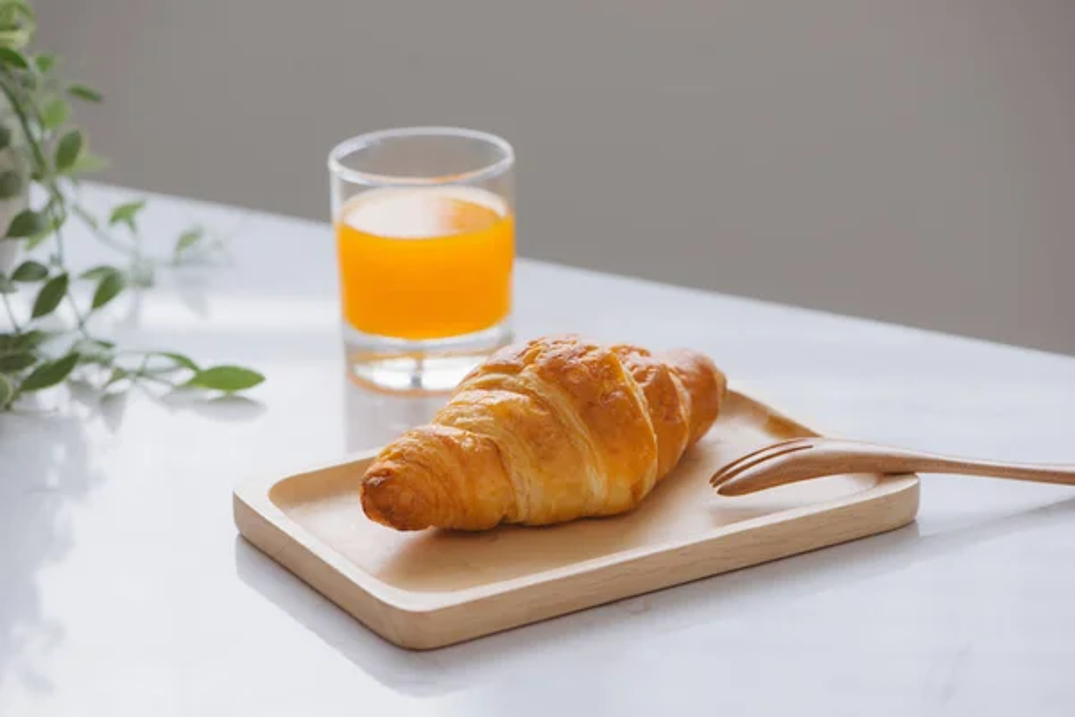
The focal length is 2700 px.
How long is the glass base at its longest point? (in m)
Answer:
0.069 m
Need the bigger of the golden brown croissant near [545, 436] and the drinking glass near [423, 253].
Answer:
the golden brown croissant
The drinking glass near [423, 253] is how far from the camera? (in m)
Answer:
1.111 m
width of the drinking glass near [423, 253]? (in m)
Answer:
0.073 m
Would you mind estimating how wide the golden brown croissant near [545, 436] is? (in m)
Answer:
0.064 m
How long would the rectangular wooden tray near [558, 556] be if I held it up to a ruler? (in m)
Answer:
0.235 m
What does the glass rim measure lengthwise? (in m)
Answer:
0.078 m
